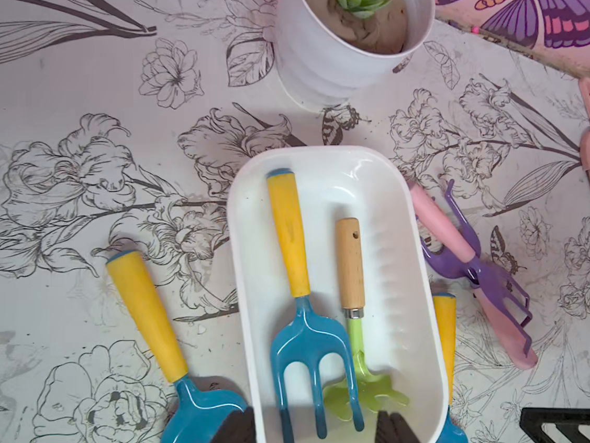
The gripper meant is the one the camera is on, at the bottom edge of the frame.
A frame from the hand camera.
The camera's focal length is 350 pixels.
The lateral correction needed for the wooden handle near (346,227) is to the right.
The separation between the fingertips and the yellow handle near (126,269) measures 227 mm.
Along the gripper's pointing direction, the wooden handle near (346,227) lies ahead of the fingertips by 237 mm.
